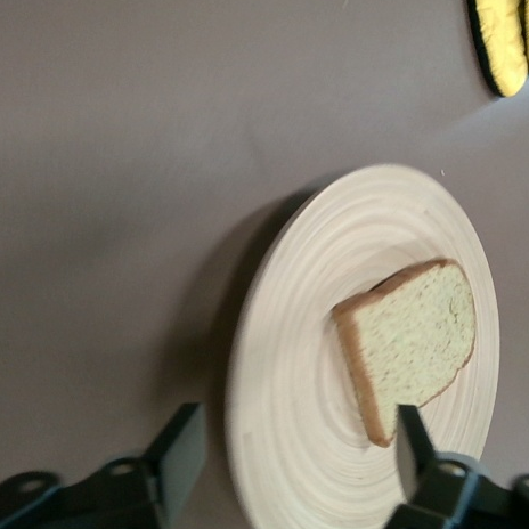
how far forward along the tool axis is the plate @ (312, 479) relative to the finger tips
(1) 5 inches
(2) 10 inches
1
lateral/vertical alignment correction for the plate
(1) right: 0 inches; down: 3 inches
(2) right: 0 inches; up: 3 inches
1
